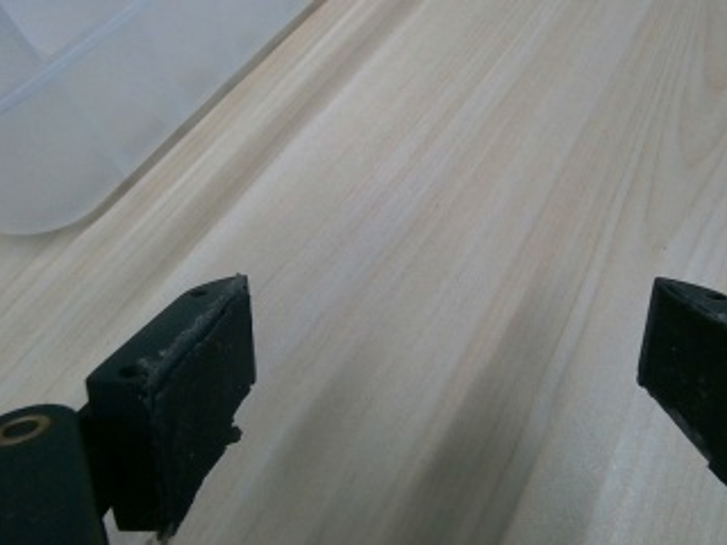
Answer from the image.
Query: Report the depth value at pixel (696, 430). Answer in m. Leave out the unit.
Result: 0.077
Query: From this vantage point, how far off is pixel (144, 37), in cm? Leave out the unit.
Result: 12.5
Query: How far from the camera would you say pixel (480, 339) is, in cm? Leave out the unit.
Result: 13.6
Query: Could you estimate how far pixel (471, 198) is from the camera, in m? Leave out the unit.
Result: 0.156
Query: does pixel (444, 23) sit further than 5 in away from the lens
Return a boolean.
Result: true
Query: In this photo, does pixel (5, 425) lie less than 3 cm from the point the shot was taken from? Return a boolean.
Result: false
